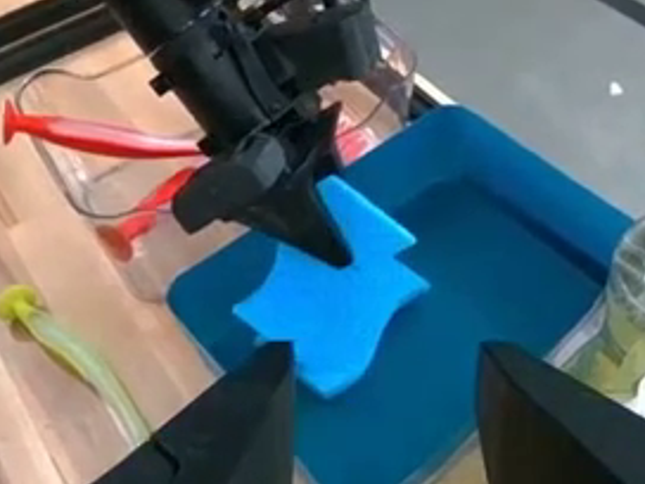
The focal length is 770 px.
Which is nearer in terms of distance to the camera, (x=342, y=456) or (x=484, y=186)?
(x=342, y=456)

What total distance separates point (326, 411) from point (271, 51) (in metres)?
0.223

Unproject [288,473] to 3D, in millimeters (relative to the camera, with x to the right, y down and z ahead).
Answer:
(-4, 29, 96)

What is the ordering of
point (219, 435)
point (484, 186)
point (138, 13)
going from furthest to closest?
point (484, 186) > point (138, 13) > point (219, 435)

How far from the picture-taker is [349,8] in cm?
39.1

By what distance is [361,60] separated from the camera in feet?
1.290

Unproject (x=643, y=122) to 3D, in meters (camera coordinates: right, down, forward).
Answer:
(0.737, -0.275, 1.757)

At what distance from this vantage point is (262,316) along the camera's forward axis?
499mm

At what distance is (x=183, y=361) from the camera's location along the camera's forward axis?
51.3 centimetres

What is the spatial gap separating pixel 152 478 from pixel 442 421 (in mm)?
425

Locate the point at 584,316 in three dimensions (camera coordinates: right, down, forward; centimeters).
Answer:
(16.4, 4.7, 48.2)

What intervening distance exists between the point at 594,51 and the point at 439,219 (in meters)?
1.556

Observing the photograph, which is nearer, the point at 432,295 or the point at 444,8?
the point at 432,295

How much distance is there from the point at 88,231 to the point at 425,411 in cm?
29.0

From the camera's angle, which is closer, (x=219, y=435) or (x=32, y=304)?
(x=219, y=435)

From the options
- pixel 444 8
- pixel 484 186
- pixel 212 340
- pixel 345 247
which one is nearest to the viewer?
pixel 345 247

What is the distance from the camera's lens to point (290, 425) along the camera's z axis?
0.315ft

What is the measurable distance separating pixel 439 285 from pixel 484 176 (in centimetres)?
9.2

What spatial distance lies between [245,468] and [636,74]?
1.999 m

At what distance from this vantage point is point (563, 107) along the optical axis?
1808 mm

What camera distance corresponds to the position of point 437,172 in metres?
0.577

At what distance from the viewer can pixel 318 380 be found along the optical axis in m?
0.479

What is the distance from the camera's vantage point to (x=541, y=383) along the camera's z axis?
8.9 centimetres
